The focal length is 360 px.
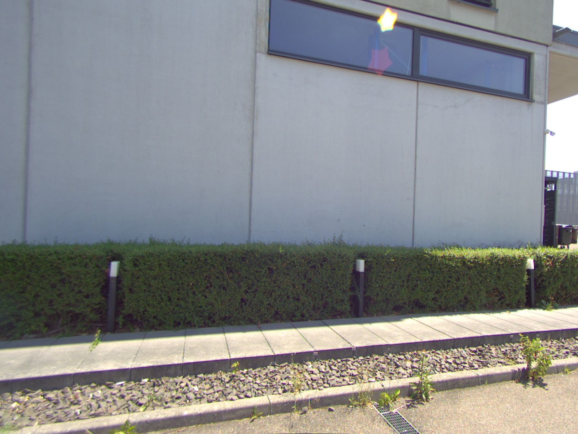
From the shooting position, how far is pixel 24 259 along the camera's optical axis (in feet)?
12.1

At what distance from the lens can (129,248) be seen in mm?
4492

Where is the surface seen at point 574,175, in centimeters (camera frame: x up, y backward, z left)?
(630, -5435, -4573)

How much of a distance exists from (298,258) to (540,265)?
4.04 meters

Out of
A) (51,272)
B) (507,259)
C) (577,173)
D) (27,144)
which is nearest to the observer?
(51,272)

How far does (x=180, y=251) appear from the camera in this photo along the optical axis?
409 cm

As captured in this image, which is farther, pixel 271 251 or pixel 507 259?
pixel 507 259

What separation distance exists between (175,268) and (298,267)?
4.67 ft

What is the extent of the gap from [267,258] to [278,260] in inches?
5.4

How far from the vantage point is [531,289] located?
5.56 meters

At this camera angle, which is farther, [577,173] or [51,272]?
[577,173]

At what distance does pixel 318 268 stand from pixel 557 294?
4409 millimetres

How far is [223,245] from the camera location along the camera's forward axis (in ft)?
15.8

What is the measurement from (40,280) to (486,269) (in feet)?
18.3

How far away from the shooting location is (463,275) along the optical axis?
199 inches

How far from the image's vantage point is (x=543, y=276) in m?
5.47

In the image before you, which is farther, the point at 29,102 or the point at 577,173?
the point at 577,173

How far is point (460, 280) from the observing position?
16.3 feet

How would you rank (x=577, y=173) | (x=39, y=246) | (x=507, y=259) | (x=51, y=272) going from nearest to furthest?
(x=51, y=272) < (x=39, y=246) < (x=507, y=259) < (x=577, y=173)

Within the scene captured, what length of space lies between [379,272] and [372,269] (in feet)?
0.34

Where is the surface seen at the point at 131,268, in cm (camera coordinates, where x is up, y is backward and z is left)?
(-53, -392, 168)

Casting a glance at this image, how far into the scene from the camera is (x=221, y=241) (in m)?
5.35

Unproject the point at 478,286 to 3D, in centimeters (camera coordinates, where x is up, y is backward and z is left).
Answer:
(-99, -507, -279)
